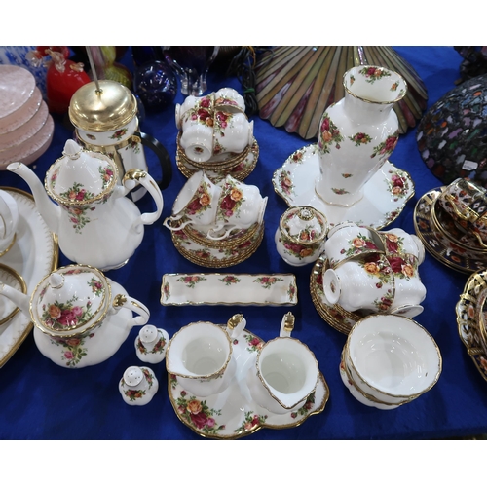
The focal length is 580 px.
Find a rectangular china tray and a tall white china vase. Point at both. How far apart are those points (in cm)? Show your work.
Rectangular china tray: at (229, 289), depth: about 92.3 cm
Tall white china vase: at (357, 133), depth: about 85.8 cm
Offset across the image: about 30.3 cm
Depth offset = 92.3 - 85.8 = 6.5 cm
Total distance = sqrt(offset across the image^2 + depth offset^2) = sqrt(30.3^2 + 6.5^2) = 31.0 cm
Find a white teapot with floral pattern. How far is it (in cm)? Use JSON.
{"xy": [91, 206], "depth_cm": 78.8}
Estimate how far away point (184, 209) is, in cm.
88.5
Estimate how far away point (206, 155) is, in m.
0.969
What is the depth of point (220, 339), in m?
0.786
